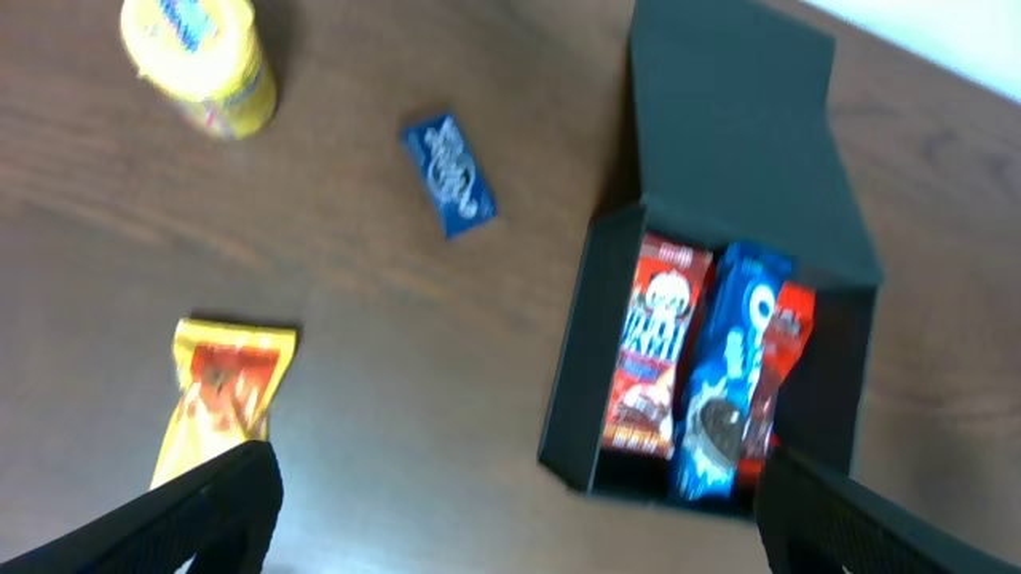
Scanning the picture left to right like English text, which would you reach first, the yellow packet at x=232, y=357 or the blue Oreo pack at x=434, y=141?
the yellow packet
If you slide a sheet of paper down over the printed photo from its top edge, which of the yellow packet at x=232, y=357 or the blue Oreo pack gets hidden first?
the blue Oreo pack
Would sliding the blue Oreo pack leftward in the image start closing the horizontal gap to the yellow packet at x=232, y=357?
yes
If this photo were rotated 180 degrees, which would then sit nearer the top edge, the yellow packet at x=232, y=357 or the blue Oreo pack?
the yellow packet
